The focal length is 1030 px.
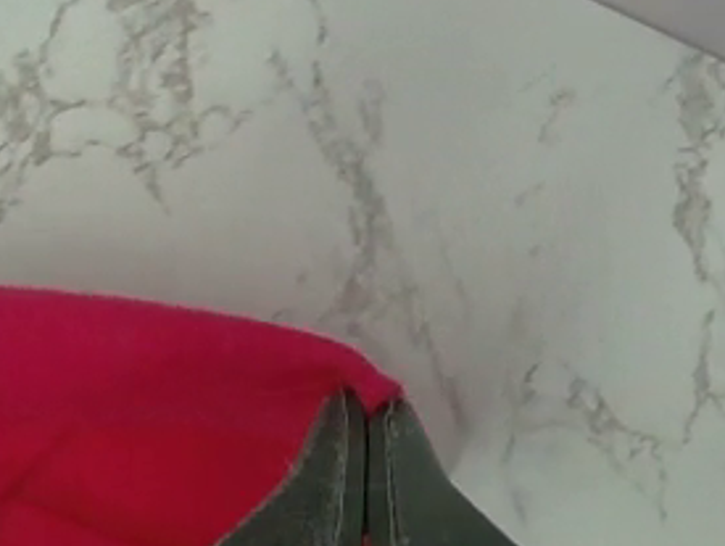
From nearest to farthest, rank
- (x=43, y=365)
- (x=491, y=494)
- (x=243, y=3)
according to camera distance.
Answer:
1. (x=43, y=365)
2. (x=491, y=494)
3. (x=243, y=3)

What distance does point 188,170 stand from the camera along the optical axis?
285mm

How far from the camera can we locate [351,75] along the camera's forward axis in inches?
11.60

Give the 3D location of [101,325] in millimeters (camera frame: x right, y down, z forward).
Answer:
(-64, 13, 254)

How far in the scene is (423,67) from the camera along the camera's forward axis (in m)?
0.297

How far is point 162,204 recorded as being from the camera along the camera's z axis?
283 millimetres

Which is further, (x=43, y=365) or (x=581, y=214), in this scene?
(x=581, y=214)

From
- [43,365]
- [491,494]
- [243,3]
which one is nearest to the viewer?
[43,365]

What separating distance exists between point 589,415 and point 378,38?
122 mm

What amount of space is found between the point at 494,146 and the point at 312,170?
52 mm

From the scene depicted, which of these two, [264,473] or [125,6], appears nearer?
[264,473]

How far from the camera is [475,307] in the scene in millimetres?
284

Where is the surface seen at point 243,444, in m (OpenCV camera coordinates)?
(-0.030, 0.043, 0.262)

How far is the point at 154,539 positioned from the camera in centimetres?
25.7

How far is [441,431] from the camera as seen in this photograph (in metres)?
0.277

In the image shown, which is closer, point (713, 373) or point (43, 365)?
point (43, 365)

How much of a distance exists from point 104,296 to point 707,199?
171mm

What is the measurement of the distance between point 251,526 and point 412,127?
0.207 meters

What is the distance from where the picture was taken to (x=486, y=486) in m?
0.275

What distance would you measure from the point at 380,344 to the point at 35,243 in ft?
0.316

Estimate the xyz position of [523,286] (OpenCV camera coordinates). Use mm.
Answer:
(45, 4, 286)

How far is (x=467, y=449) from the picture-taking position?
0.276m
